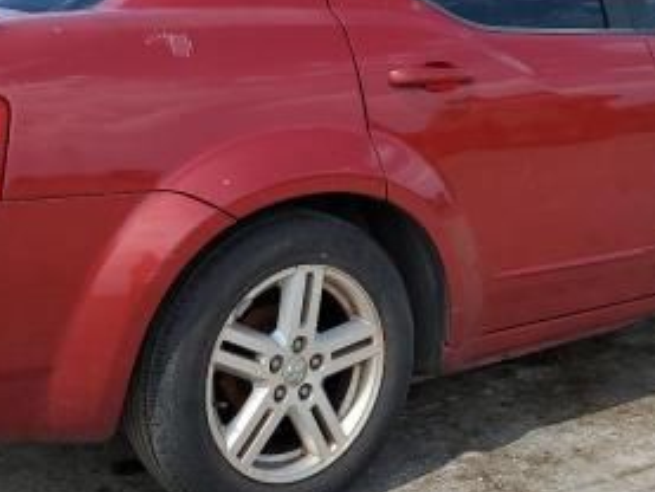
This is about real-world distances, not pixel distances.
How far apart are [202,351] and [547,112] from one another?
116 cm

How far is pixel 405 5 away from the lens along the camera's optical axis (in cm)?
318

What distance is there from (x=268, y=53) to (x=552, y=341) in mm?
1256

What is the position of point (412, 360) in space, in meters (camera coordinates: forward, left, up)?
(3.25, -0.22, -0.29)

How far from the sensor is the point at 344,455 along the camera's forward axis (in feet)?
10.3

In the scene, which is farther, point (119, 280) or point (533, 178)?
point (533, 178)

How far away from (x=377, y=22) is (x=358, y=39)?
9 centimetres

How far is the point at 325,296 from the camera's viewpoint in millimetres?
3120

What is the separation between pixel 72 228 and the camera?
262 cm

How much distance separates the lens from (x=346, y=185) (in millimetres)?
2961

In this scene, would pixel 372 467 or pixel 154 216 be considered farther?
pixel 372 467

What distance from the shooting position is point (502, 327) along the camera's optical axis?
3.43 m

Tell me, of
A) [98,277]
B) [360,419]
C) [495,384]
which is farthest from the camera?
[495,384]

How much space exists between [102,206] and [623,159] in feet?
5.15

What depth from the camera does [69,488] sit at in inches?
129

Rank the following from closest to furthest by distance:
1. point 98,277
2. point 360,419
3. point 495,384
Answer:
point 98,277
point 360,419
point 495,384

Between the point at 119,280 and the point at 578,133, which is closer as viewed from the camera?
the point at 119,280

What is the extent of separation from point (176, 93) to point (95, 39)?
20cm

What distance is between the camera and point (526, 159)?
3323 mm

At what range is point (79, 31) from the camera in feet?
8.73

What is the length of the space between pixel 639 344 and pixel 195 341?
209cm

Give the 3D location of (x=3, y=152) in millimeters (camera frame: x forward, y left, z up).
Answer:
(2533, 638, 185)

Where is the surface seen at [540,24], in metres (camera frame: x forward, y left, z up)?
(3.43, -0.57, 0.60)
